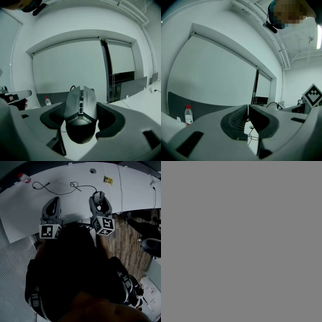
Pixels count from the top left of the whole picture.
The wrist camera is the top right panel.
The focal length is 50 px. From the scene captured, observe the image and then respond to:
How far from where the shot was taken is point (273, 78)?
130.0cm

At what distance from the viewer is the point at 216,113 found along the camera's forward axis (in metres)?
0.063

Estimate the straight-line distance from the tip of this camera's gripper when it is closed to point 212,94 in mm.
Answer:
542

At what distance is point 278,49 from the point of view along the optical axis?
1.168 m

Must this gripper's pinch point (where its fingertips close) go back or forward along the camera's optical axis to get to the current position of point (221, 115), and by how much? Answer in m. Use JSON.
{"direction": "back", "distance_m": 0.050}

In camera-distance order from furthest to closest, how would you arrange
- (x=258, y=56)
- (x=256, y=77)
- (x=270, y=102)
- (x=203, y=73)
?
(x=270, y=102) → (x=256, y=77) → (x=258, y=56) → (x=203, y=73)

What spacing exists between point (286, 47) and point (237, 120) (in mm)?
2626

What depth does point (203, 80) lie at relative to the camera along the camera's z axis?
0.462 m

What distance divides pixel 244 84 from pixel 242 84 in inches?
1.38

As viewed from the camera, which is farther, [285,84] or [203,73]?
[285,84]

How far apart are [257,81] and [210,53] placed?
97.7cm

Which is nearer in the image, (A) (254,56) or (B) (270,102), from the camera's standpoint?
(A) (254,56)

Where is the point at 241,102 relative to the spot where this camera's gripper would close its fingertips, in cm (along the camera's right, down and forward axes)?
(-2.3, 28.9, 58.3)

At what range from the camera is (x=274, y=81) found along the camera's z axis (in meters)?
1.262

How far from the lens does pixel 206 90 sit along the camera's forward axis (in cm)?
46.8

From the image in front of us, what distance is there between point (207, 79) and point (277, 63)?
2.157 m

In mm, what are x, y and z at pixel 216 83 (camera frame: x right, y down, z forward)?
(-297, 31, 537)

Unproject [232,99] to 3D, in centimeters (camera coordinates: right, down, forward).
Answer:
(-12.6, 26.0, 62.3)

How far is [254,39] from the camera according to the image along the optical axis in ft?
2.571

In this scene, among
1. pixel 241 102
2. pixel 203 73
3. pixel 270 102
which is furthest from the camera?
pixel 270 102

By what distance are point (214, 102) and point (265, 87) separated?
118.0 centimetres

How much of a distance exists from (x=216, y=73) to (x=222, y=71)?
75 millimetres

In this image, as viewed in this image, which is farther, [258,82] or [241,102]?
[258,82]

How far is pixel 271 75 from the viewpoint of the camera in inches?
46.64

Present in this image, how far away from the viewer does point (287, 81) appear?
1.728m

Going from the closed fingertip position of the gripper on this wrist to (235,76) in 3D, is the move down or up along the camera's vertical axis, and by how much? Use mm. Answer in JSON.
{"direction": "up", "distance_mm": 105}

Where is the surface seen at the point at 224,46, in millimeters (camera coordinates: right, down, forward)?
(-261, -514, 618)
